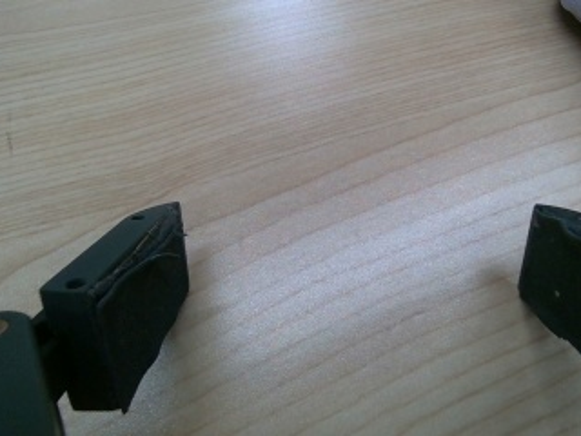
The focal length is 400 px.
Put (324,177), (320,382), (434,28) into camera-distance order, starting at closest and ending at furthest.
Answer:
1. (320,382)
2. (324,177)
3. (434,28)

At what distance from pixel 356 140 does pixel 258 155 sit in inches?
1.17

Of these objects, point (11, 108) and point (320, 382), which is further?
point (11, 108)

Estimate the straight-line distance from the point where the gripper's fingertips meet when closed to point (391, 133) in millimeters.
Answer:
37

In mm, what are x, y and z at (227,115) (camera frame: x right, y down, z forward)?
(-19, -32, 126)

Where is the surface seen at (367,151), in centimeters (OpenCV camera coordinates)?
(2.3, -2.0, 11.7)

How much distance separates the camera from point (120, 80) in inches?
5.31

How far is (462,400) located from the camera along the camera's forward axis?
8.6cm

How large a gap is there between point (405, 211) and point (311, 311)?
0.124 ft

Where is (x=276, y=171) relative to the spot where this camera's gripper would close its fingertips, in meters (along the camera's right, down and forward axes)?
(-0.020, -0.021, 0.003)

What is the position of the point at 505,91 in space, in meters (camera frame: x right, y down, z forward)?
(0.070, -0.041, 0.123)

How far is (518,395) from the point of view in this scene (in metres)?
0.085

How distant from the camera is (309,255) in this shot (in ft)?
0.340

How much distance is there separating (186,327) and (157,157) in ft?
0.172

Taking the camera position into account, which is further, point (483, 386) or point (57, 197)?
point (57, 197)

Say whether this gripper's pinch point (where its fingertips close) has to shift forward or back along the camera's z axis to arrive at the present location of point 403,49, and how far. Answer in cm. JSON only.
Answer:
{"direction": "forward", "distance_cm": 2.1}

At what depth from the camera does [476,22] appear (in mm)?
138

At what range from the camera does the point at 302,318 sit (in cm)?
9.6

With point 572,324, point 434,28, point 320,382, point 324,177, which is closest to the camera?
point 572,324

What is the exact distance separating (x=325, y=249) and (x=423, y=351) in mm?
34

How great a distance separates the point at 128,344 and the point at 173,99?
0.287ft

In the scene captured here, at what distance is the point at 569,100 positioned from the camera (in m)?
0.120

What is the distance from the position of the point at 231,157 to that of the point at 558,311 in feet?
0.297

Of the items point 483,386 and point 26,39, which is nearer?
point 483,386

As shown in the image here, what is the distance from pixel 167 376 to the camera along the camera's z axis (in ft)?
0.305

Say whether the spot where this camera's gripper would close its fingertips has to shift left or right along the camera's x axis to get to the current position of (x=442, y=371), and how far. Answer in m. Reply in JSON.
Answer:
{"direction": "right", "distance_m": 0.018}

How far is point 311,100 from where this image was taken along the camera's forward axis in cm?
12.6
